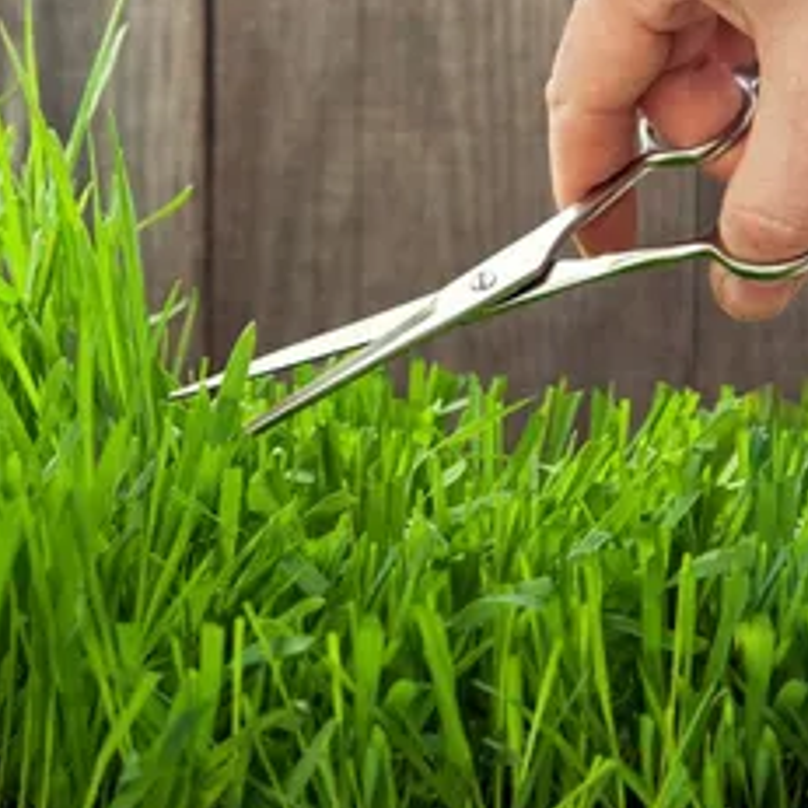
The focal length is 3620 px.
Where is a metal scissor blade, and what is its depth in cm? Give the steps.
Location: (435, 316)
Endpoints: (250, 431), (564, 236)
Size in pixels = √((564 - 250)² + (431 - 236)²) = 370 px
Real size ≈ 8.9 cm
Distance = focal length · real size / size in pixels = 3620 · 8.9 / 370 = 87.1 cm
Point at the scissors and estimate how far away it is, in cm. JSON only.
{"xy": [522, 278], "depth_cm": 86.5}
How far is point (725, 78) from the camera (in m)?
0.899
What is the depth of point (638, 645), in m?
0.775
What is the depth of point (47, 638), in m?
0.738
